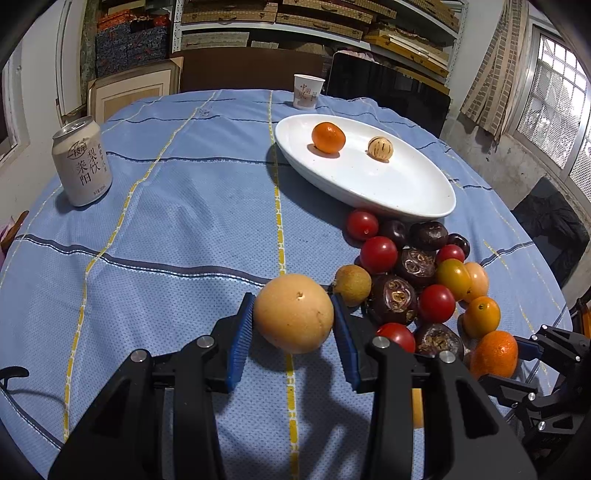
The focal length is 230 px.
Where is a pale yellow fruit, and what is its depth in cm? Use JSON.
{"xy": [293, 312], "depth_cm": 9.4}
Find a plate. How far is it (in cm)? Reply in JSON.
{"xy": [406, 191], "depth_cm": 26.7}
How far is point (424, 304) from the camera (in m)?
0.14
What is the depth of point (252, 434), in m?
0.09
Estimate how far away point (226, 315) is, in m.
0.13
